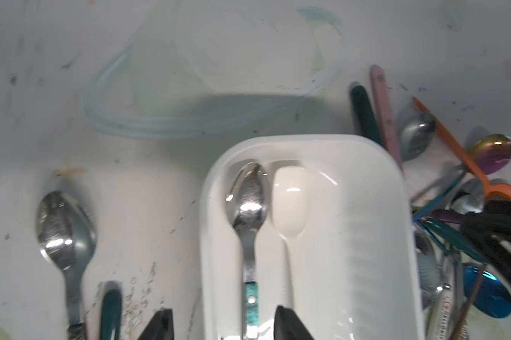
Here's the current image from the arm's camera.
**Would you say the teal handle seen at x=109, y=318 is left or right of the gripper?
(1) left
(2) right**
1

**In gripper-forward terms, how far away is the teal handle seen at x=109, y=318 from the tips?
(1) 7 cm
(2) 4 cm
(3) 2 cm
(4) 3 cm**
1

